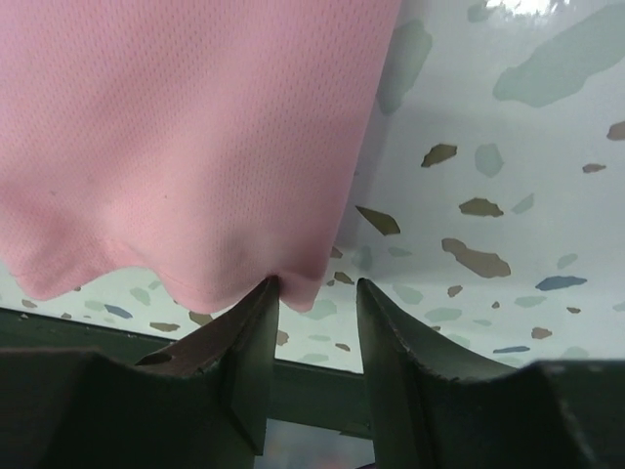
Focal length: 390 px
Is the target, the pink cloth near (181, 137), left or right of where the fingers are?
Should be left.
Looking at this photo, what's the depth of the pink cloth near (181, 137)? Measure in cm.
Roughly 9.7 cm.
